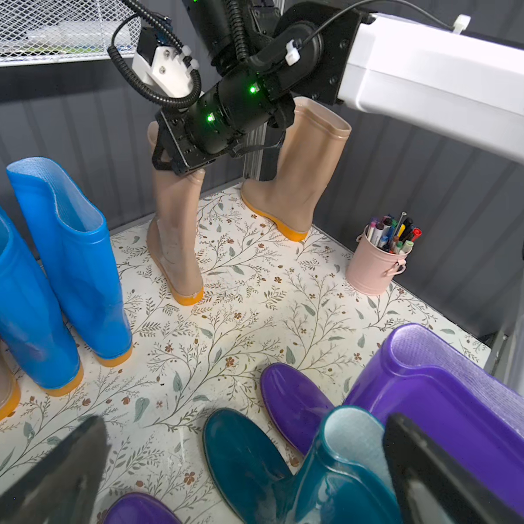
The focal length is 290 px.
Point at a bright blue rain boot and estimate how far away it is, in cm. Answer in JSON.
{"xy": [67, 224], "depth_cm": 30.1}
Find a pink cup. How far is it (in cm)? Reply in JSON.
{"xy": [372, 266], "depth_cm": 58.8}
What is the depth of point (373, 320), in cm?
59.0
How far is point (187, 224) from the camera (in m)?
0.44
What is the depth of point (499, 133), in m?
0.21
